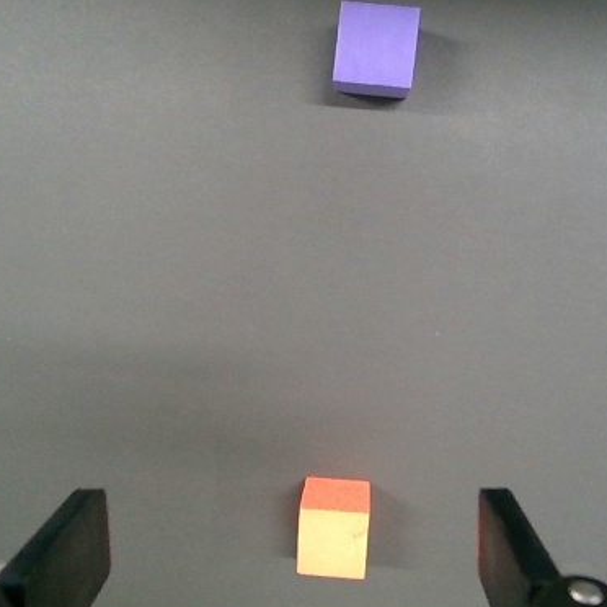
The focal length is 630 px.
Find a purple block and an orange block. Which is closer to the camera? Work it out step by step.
Purple block: pixel (377, 36), depth ≈ 48.0 cm
Orange block: pixel (335, 505), depth ≈ 55.2 cm
Comparison: 48.0 < 55.2
Closer: purple block
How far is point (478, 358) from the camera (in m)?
0.571
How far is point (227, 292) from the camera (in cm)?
57.7
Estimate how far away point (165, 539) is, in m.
0.619
